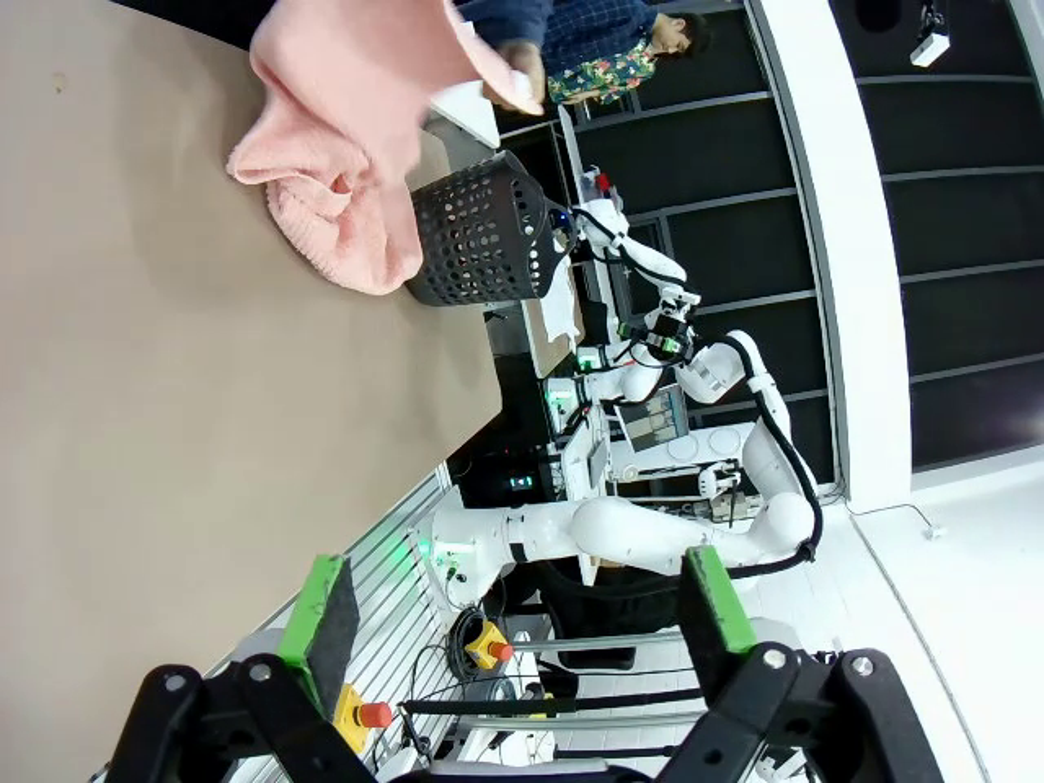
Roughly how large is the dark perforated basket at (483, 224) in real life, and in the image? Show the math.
Real size ≈ 20.6 cm
Edges: (475, 166), (487, 301)
Apparent size = √((487 − 475)² + (301 − 166)²) = 136 px
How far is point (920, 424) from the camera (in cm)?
402.2
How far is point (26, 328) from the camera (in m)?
0.30
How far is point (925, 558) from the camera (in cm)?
325.0
